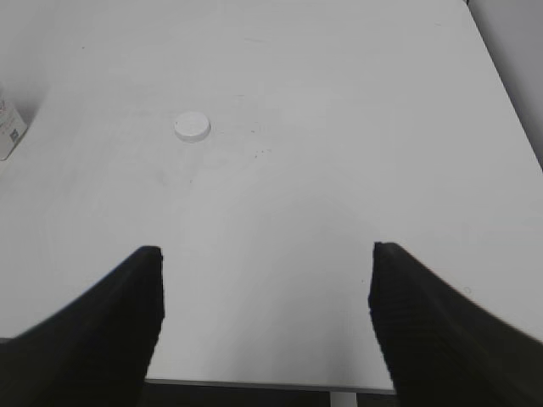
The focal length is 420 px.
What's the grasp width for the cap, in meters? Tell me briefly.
Probably around 0.042 m.

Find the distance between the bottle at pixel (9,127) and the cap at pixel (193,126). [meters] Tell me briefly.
About 0.188 m.

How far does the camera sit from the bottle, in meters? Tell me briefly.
Somewhere near 0.440 m.

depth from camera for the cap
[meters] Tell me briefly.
Roughly 0.472 m.

